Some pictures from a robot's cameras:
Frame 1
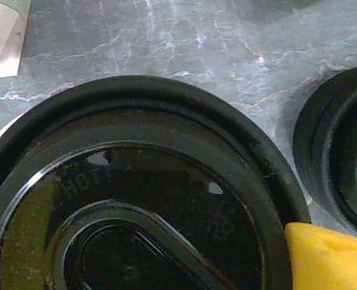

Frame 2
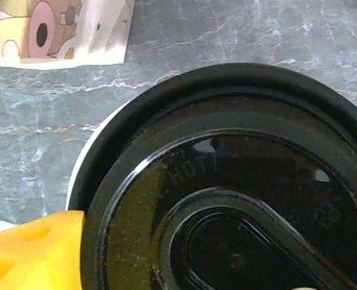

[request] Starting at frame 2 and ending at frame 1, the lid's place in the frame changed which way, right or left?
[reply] left
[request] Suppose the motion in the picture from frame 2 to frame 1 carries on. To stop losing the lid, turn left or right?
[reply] left
